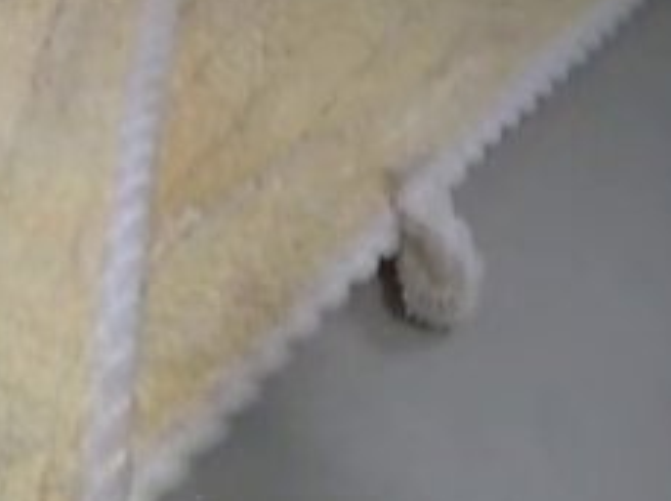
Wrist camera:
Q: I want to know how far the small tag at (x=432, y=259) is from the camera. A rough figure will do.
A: 7 inches
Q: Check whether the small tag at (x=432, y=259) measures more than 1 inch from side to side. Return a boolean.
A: false
